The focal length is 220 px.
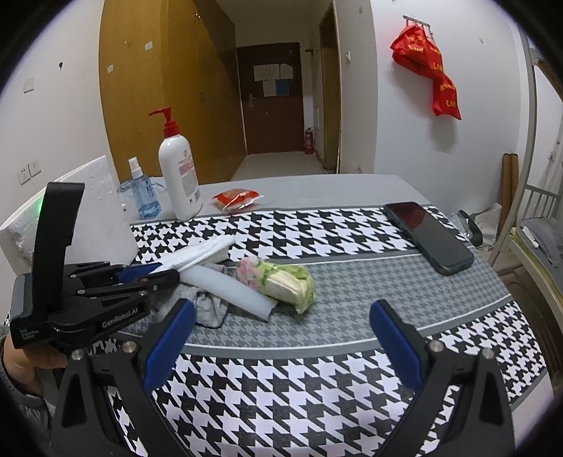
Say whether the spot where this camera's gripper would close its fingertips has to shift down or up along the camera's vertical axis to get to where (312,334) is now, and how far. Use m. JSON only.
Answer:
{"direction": "down", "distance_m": 0.046}

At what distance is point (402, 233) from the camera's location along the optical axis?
0.925ft

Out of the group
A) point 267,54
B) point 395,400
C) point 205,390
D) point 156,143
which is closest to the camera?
point 395,400

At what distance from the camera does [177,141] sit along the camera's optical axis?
0.290 metres

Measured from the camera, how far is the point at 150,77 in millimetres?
891

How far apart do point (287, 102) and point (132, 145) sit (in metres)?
2.805

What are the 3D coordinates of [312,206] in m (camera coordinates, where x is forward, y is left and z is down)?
(0.357, -0.051, -0.054)

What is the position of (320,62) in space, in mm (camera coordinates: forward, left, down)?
(2014, -486, -2233)

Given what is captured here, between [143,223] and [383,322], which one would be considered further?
[143,223]

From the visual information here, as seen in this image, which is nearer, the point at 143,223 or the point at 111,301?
the point at 111,301

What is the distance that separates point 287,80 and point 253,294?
3803mm

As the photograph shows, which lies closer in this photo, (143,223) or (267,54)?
(143,223)

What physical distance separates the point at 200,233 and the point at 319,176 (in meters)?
0.294

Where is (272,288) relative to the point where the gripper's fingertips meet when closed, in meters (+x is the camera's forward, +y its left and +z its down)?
(0.053, 0.009, 0.006)

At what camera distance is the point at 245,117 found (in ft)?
10.732

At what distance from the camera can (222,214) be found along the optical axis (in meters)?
0.360

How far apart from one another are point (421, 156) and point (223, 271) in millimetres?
1428

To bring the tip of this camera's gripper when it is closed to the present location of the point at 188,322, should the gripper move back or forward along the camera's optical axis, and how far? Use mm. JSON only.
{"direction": "back", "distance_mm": 30}

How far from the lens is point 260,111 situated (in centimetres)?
320.9

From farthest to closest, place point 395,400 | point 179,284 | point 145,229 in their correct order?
point 145,229 > point 179,284 > point 395,400

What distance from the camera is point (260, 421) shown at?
113 mm

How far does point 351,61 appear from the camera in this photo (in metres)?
1.135

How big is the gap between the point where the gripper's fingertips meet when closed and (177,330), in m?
0.066

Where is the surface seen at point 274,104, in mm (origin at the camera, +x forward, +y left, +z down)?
(3137, 123, -2287)

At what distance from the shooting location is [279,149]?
3.630m

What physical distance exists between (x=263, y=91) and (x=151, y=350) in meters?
3.879

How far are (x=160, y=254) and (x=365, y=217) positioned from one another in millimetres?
317
